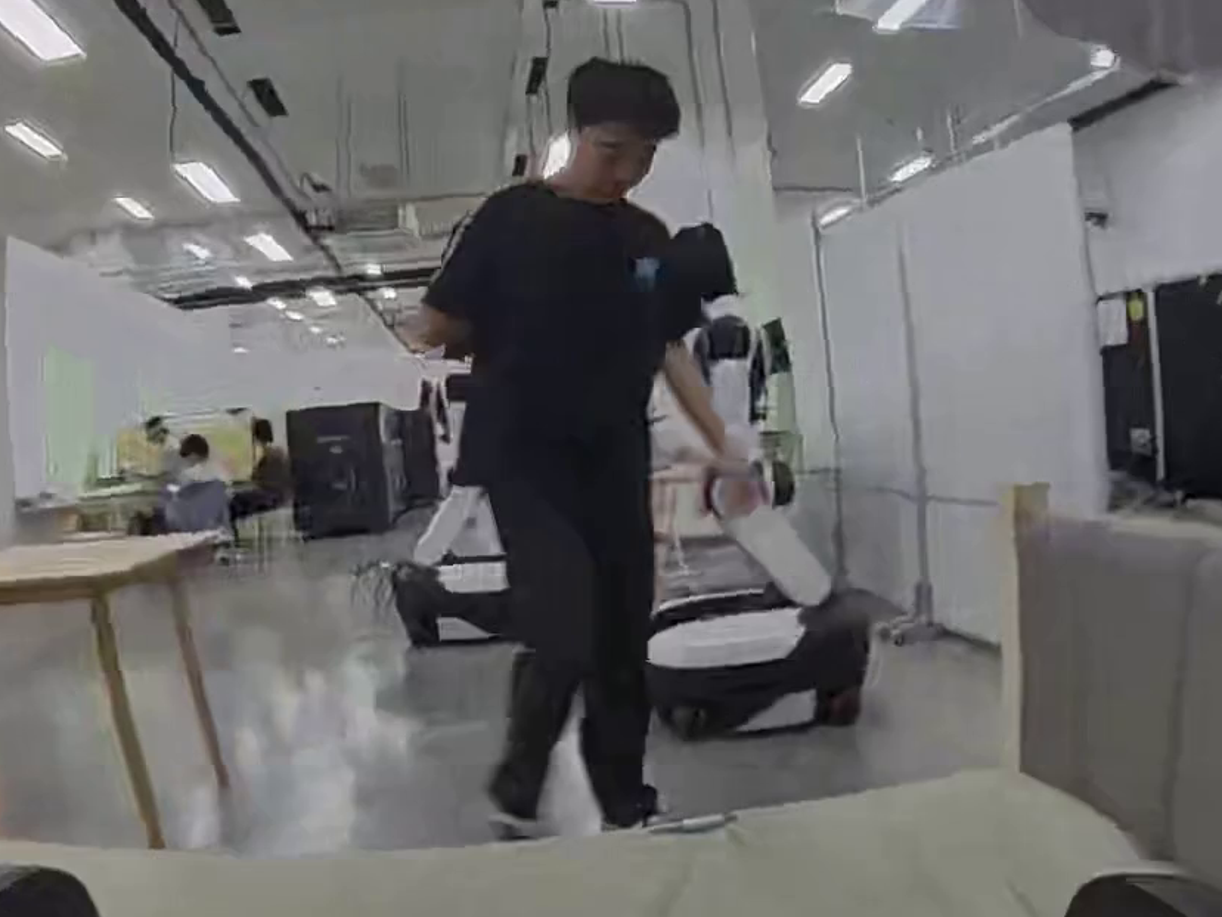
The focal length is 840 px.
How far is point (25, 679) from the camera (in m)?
3.547
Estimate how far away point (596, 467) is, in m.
1.685
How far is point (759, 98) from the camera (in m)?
5.748
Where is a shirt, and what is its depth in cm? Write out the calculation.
Location: (558, 288)
Opposite edges: (538, 184), (588, 446)
Span in pixels = √((588 - 538)² + (446 - 184)²) = 267 px
Actual span ≈ 53.5 cm
Depth = focal length × actual span / span in pixels = 840 × 53.5 / 267 = 168.3 cm
